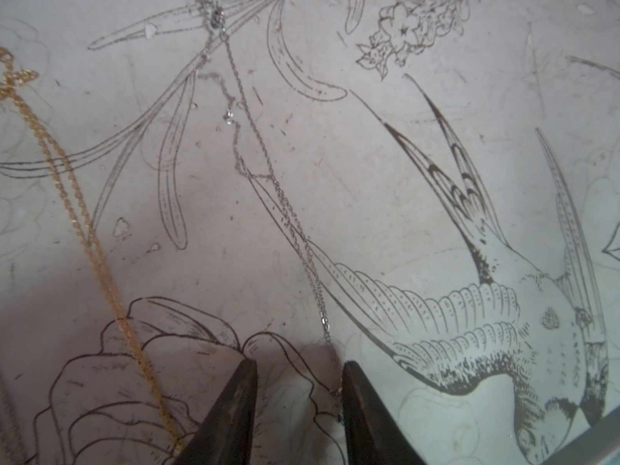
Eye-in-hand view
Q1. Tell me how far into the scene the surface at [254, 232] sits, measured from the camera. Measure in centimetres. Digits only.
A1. 10.2

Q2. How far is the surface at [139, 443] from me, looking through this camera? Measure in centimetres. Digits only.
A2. 9.3

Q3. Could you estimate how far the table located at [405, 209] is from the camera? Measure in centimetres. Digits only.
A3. 11.0

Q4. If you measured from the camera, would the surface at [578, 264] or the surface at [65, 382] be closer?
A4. surface at [65, 382]

